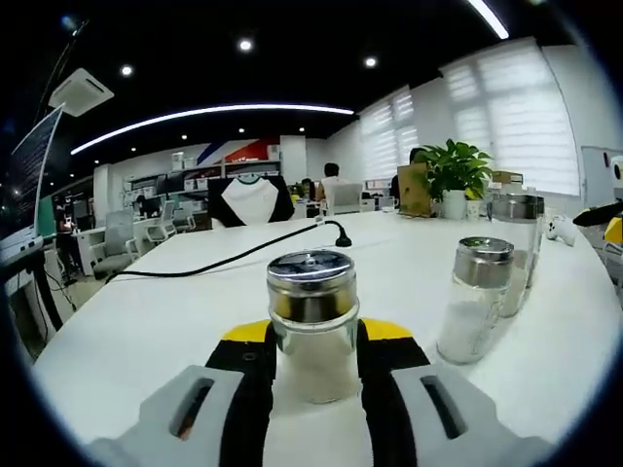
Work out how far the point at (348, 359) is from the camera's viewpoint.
In this image, the depth of the point at (348, 359) is roughly 9 cm.
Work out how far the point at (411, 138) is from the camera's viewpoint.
In this image, the depth of the point at (411, 138) is roughly 274 cm.
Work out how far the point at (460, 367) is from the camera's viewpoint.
In this image, the depth of the point at (460, 367) is roughly 10 cm.
